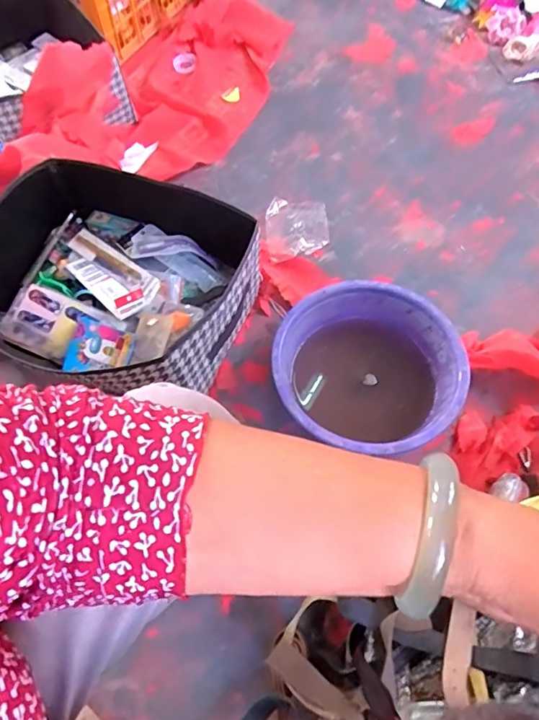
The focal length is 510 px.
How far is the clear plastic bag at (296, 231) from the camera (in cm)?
101.7
